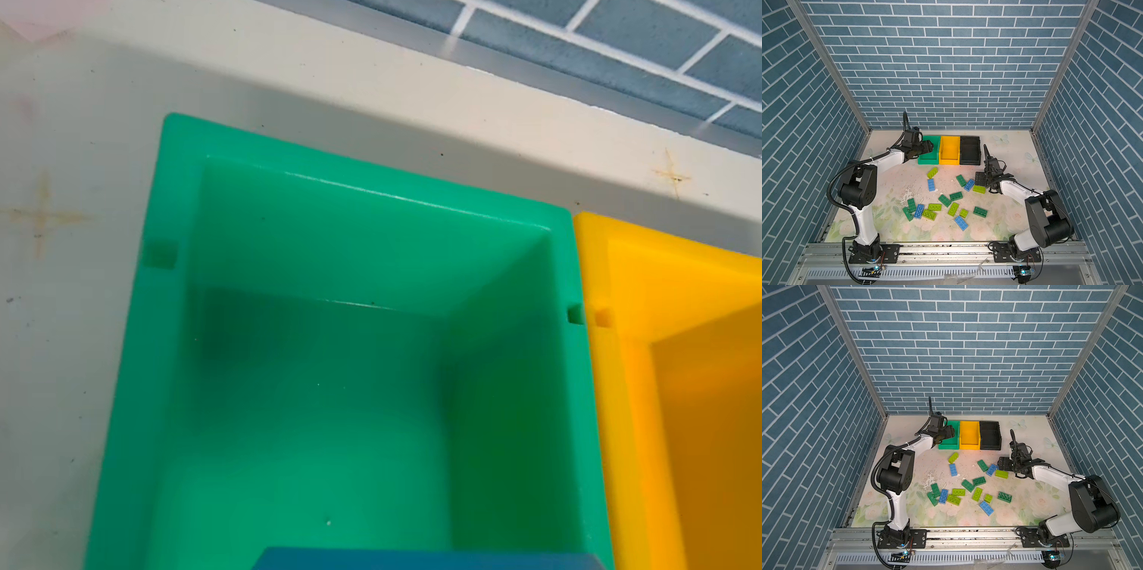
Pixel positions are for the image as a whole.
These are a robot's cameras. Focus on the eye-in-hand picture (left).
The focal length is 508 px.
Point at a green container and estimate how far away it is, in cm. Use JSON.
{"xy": [361, 184], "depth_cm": 13.6}
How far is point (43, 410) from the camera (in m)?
0.163
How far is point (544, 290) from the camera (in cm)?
16.0
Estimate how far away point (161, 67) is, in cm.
21.1
